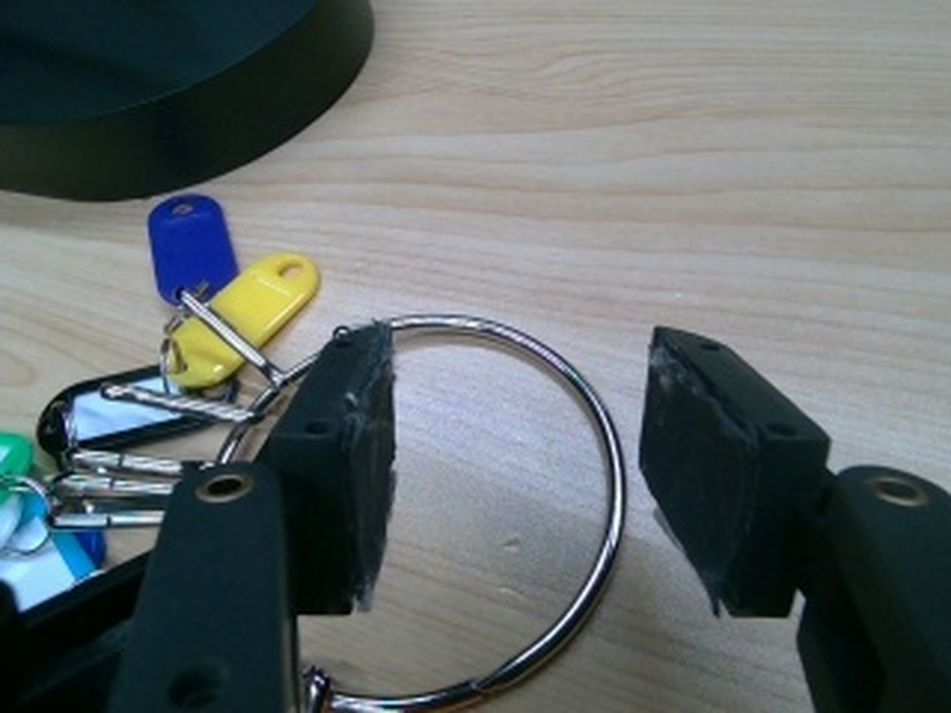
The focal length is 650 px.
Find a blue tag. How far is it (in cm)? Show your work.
Pixel: (191, 248)
Edges: (154, 254), (230, 241)
Size in pixels = sqrt((230 - 154)^2 + (254 - 241)^2) = 77 px
Physical size ≈ 2.2 cm
Distance = focal length * physical size / size in pixels = 650 * 2.2 / 77 = 18.6 cm
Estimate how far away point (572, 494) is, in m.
0.130
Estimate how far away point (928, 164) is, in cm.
16.5
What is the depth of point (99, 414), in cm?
15.2
